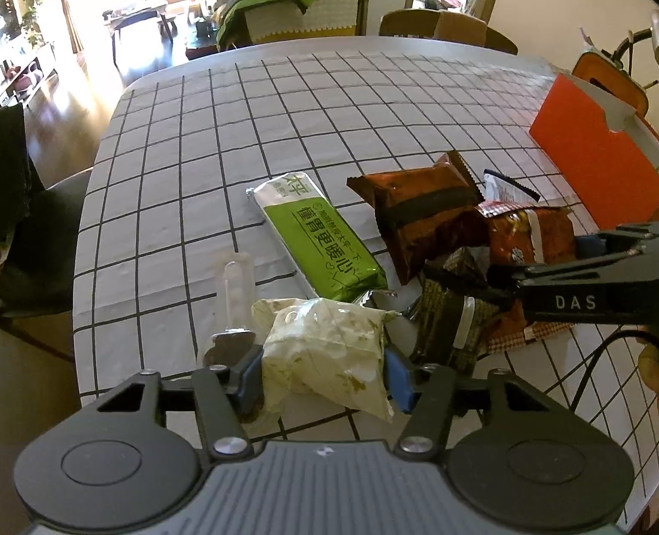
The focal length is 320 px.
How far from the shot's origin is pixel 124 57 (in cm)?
218.3

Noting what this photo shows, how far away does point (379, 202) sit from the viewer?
0.689ft

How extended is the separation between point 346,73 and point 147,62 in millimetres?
2913

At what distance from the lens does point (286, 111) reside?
313mm

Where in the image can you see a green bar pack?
(319, 240)

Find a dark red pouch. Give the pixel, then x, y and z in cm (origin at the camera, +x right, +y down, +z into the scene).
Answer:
(416, 206), at (5.7, -4.0, 19.9)

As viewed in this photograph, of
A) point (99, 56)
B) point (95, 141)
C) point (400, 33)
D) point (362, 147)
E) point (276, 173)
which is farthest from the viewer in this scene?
point (99, 56)

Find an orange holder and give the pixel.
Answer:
(612,82)

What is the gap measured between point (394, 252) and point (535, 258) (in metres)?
0.100

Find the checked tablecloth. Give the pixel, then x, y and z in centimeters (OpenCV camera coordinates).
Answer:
(242, 133), at (-8.5, -13.3, 28.7)

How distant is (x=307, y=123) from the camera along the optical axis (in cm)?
30.1

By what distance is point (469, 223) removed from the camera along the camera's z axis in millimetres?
200

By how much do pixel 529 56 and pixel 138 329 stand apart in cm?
141.8

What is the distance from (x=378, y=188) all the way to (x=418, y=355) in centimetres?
11.3

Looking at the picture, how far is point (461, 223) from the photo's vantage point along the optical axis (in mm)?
202

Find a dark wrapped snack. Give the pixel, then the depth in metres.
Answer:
[446,324], 0.152 metres

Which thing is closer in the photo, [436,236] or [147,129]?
[436,236]

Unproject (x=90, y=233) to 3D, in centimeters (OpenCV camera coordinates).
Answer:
(-20.6, -3.1, 21.6)

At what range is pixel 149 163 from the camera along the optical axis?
10.26 inches

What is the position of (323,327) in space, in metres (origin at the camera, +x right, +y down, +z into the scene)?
(-0.003, 0.027, 0.139)

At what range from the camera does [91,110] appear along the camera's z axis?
1732 millimetres

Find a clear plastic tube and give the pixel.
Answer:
[234, 291]

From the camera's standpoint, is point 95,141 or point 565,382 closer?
point 565,382
